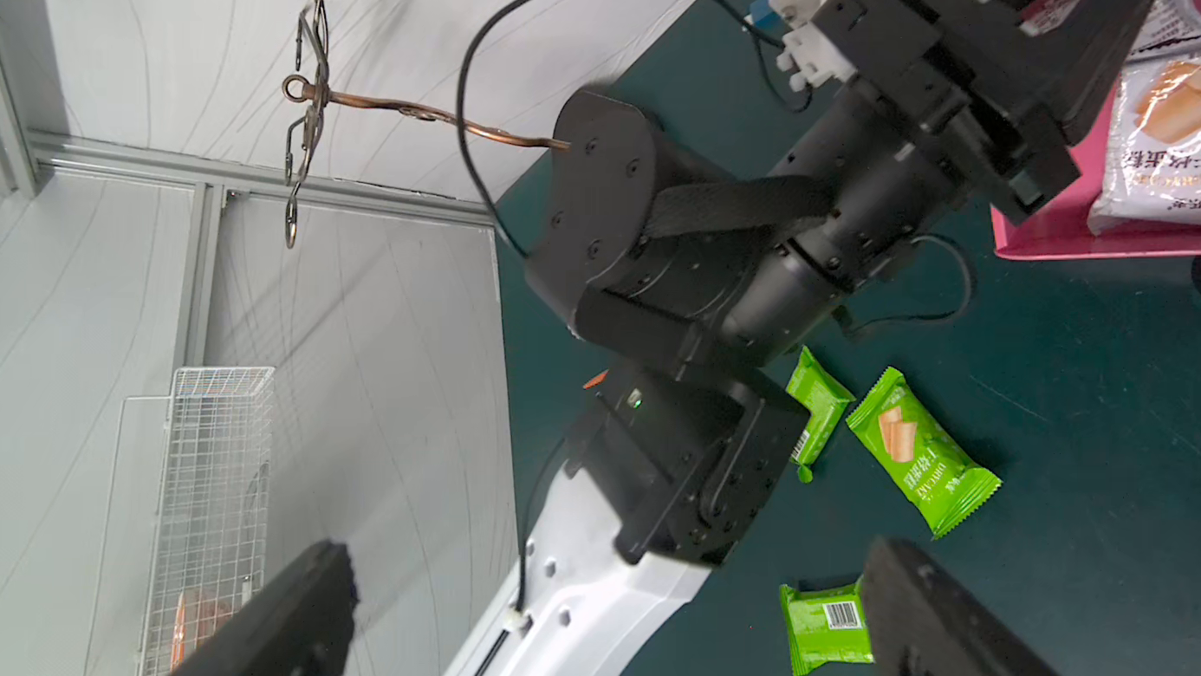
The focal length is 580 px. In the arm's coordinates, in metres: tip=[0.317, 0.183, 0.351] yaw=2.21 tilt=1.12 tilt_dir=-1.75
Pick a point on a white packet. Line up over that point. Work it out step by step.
White packet: pixel (1177, 109)
Spot straight below the gripper: (1165, 475)
Offset right in the picture ~ 0.044 m
Offset up in the picture ~ 0.144 m
Picture right, in the arm's axes = (cos(yaw), sin(yaw)) = (cos(2.21), sin(2.21)) = (-0.597, 0.803)
Picture up, in the arm's axes = (-sin(yaw), cos(yaw)) = (-0.803, -0.597)
Move = offset right * picture right + offset up * picture up = 0.044 * (-0.597, 0.803) + 0.144 * (-0.803, -0.597) = (-0.142, -0.051) m
Target = tip + move = (0.317, 0.183) + (-0.142, -0.051) = (0.175, 0.132) m
Length of the move = sqrt((-0.142)**2 + (-0.051)**2) = 0.151 m
Already lined up (within 0.02 m)? 0.151 >= 0.02, so no
